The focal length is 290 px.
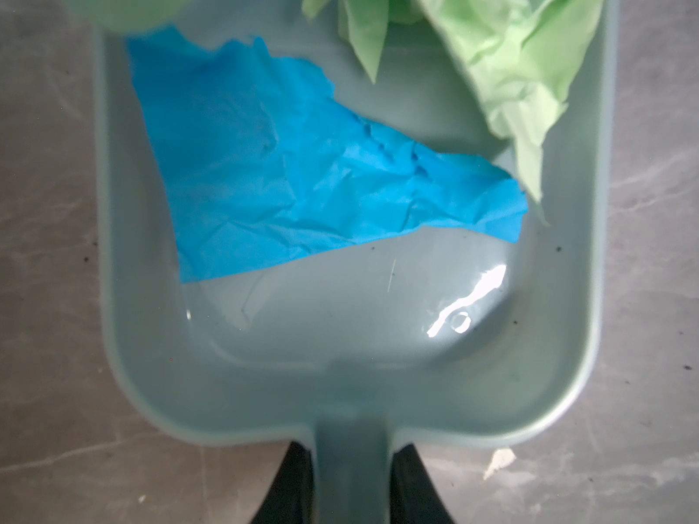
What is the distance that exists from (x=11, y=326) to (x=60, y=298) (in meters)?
0.020

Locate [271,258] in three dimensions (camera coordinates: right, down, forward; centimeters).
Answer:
(-2.1, -0.1, 8.0)

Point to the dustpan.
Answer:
(351, 385)

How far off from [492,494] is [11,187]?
0.184 meters

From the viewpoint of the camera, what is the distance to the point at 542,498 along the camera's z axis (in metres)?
0.106

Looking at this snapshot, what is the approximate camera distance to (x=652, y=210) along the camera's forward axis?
9.0cm

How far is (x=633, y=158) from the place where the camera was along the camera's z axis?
0.287 ft

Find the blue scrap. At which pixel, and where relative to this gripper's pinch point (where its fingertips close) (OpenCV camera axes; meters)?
(305, 190), offset (-0.012, -0.067, -0.017)

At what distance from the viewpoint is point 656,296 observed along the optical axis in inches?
3.70

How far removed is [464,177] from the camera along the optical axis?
0.257 feet

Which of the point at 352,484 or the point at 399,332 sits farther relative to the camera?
the point at 399,332

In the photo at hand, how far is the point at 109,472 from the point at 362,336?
10.1 centimetres

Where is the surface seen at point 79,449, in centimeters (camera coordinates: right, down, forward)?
(-9.4, 6.1, 10.4)

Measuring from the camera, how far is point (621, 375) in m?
0.098

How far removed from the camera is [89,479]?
0.348 ft

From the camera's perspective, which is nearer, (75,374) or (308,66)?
(308,66)

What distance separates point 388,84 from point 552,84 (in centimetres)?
4.1

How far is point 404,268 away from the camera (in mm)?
92
